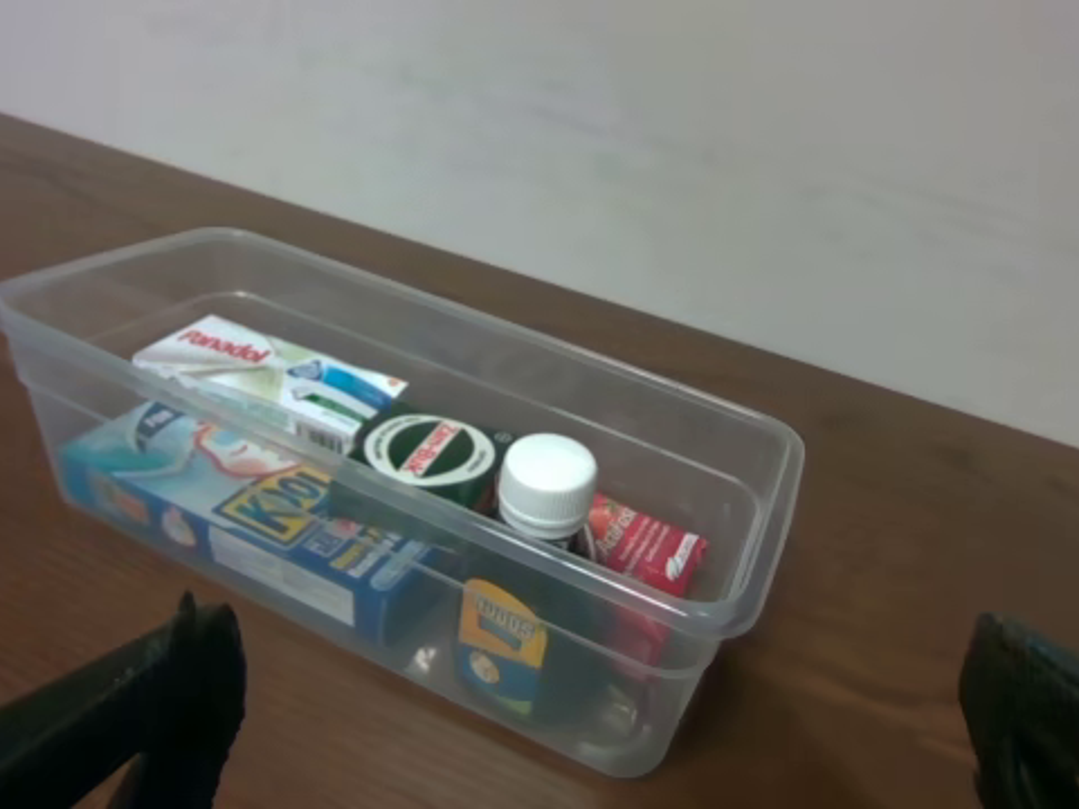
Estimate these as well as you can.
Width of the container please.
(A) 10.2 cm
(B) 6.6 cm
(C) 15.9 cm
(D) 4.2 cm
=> (C)
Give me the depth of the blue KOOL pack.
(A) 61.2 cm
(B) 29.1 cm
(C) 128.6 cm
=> (B)
